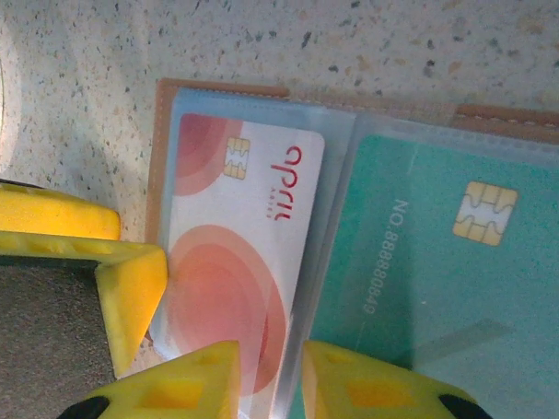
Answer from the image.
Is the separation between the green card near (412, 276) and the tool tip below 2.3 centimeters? no
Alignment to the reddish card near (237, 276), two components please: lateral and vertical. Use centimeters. left 1.0 centimeters, up 1.1 centimeters
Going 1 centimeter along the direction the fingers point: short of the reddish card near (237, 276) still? yes
